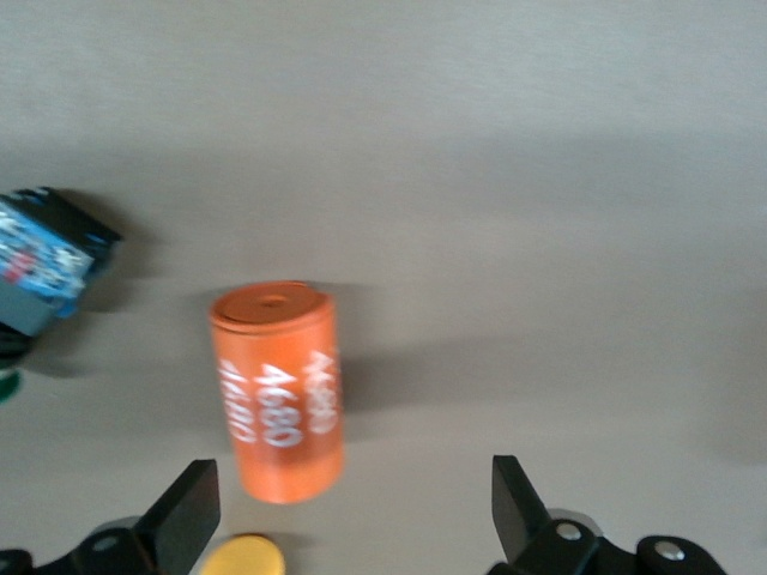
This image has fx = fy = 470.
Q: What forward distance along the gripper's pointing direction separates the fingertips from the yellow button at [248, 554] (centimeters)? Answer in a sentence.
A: The approach depth from the fingertips to the yellow button at [248, 554] is about 6.1 centimeters.
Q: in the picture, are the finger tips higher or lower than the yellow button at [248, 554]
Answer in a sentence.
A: The finger tips are higher in the picture.
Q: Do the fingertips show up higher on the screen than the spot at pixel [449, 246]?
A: No.
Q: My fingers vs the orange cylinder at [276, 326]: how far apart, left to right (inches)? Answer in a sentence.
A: The left/right displacement of the orange cylinder at [276, 326] relative to the tool tip is 1.1 inches left.
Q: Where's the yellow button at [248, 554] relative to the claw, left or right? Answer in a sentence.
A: Relative to the end effector, the yellow button at [248, 554] falls on the left.
